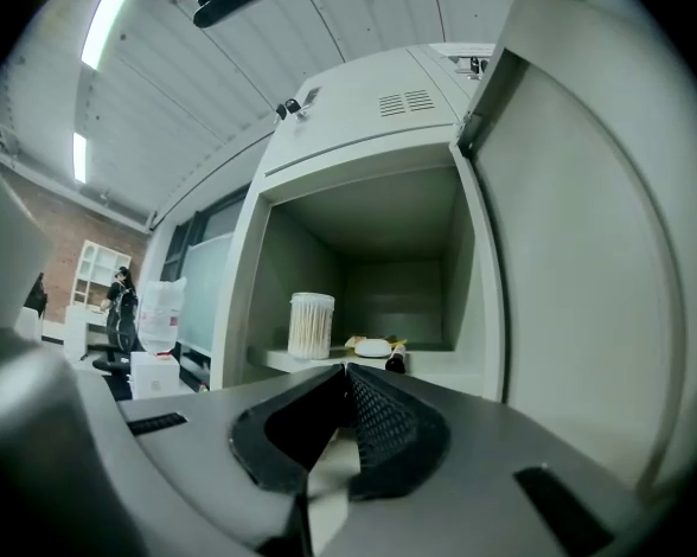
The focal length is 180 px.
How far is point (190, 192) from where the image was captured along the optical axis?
71.33 inches

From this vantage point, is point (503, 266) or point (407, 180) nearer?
point (503, 266)

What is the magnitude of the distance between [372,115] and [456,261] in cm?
25.6

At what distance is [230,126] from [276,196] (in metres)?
2.108

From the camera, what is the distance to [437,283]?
0.482 meters

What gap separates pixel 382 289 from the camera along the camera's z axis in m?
0.540

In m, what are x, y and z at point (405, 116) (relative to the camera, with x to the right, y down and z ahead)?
(0.067, -0.188, 0.160)

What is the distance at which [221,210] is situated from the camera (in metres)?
2.073

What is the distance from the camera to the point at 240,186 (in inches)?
72.64

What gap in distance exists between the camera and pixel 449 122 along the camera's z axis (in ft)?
0.449

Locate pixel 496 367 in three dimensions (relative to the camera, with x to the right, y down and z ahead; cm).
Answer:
(8.8, 5.4, 8.3)

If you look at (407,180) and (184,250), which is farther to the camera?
(184,250)

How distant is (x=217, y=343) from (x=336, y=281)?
35.9 centimetres

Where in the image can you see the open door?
[598, 263]

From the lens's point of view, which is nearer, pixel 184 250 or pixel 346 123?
pixel 346 123

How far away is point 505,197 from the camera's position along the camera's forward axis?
0.291 ft

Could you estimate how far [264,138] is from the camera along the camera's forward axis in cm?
128.3

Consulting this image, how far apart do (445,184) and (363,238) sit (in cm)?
22.0
